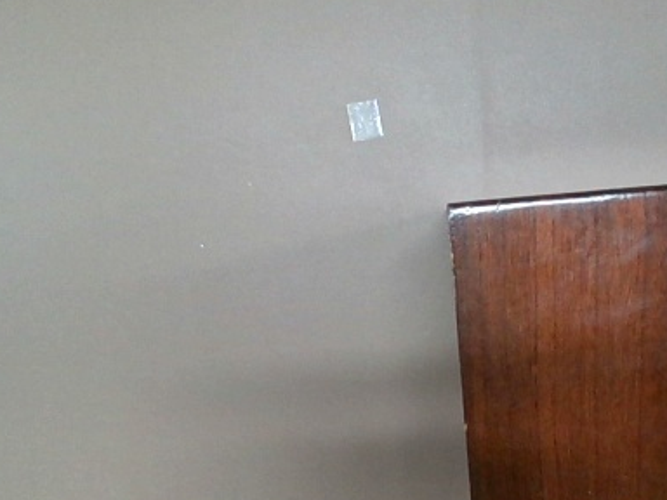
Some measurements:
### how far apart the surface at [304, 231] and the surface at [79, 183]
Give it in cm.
It's about 18.9 cm.

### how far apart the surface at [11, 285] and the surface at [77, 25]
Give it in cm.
It's about 21.9 cm.

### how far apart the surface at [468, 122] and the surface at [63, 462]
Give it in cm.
It's about 44.4 cm.

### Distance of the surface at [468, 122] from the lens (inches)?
It's about 20.8 in away.

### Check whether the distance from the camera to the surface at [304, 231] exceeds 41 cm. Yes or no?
Yes.

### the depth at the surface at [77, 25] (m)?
0.573 m or so.

